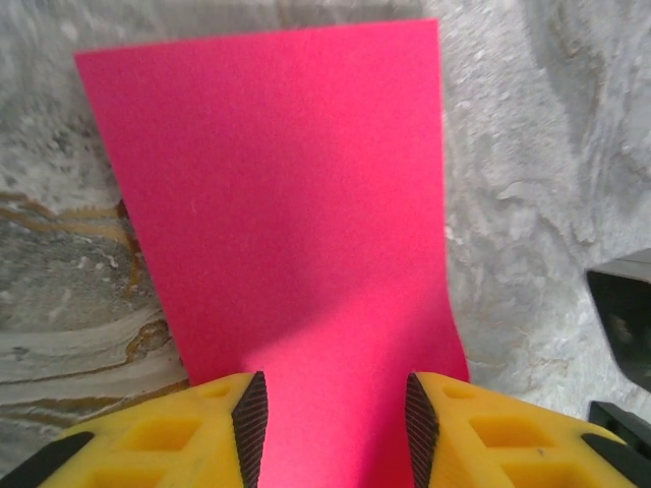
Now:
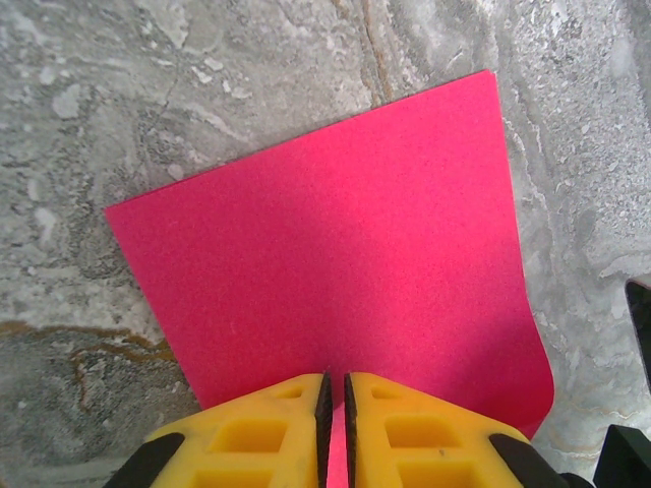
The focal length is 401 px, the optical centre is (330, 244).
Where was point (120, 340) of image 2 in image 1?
[16, 205]
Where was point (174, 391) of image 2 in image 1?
[80, 267]
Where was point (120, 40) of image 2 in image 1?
out of view
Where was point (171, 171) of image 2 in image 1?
[64, 30]
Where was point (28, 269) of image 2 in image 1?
out of view
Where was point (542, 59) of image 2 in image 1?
out of view
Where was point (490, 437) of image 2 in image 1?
on the gripper
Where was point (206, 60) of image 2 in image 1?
out of view
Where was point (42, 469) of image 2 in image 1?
out of view
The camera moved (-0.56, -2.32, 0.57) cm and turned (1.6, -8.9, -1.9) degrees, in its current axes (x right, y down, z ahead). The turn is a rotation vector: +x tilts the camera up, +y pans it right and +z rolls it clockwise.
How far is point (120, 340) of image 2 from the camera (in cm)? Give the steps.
Same point in image 1: (16, 205)
Lens distortion: small
Corrected for the turn = (16, 205) rotated by (-1.6, 8.9, 1.9) degrees = (108, 211)
Shift in y = 211 − 340 = -129 px
Pixels from centre = 211 − 244 = -33 px
Depth = (focal length × move down − pixels from centre × move ahead) / shift = (401 × (-2.32) − (-33) × 0.57) / (-129) = (-930.32 − (-18.81)) / (-129) = -911.51 / (-129) = 7.1 cm
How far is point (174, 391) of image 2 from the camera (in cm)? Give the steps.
Same point in image 1: (80, 267)
Lens distortion: small
Corrected for the turn = (80, 267) rotated by (-1.6, 8.9, 1.9) degrees = (158, 269)
Shift in y = 269 − 391 = -122 px
Pixels from centre = 269 − 244 = 25 px
Depth = (focal length × move down − pixels from centre × move ahead) / shift = (401 × (-2.32) − 25 × 0.57) / (-122) = (-930.32 − 14.25) / (-122) = -944.57 / (-122) = 7.7 cm
